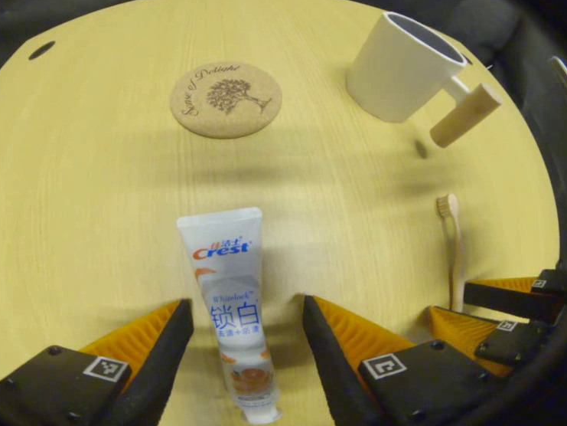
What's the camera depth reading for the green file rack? I can't spot any green file rack.
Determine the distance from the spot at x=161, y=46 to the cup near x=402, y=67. Close to 0.265 meters.
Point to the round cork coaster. x=226, y=99
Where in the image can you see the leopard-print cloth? This image doesn't seem to have a leopard-print cloth in it.
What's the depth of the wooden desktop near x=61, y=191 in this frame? Its depth is about 0.145 meters.
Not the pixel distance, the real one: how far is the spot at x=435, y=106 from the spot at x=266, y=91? I get 0.233 meters.
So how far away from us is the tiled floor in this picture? I'd need a view that shows the tiled floor, and this one doesn't.
